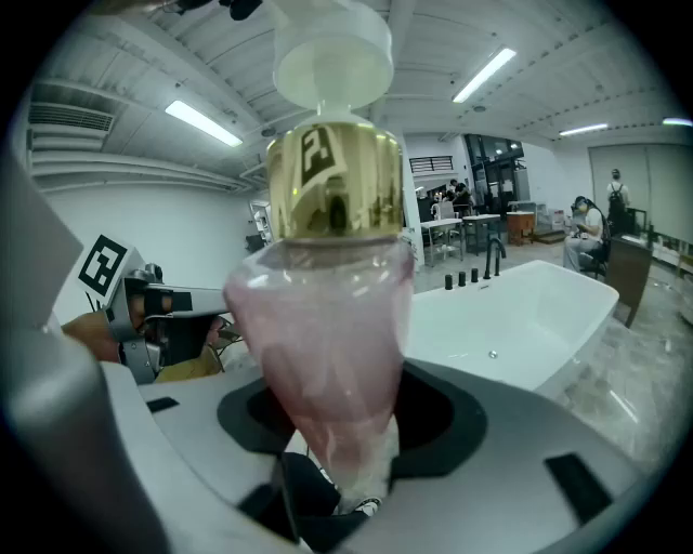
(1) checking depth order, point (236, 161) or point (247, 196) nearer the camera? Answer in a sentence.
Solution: Point (236, 161) is closer.
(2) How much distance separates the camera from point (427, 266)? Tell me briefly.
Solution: Approximately 9.8 ft.
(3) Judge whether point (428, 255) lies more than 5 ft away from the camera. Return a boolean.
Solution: true
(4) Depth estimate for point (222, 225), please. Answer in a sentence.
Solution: It's 9.4 ft away.
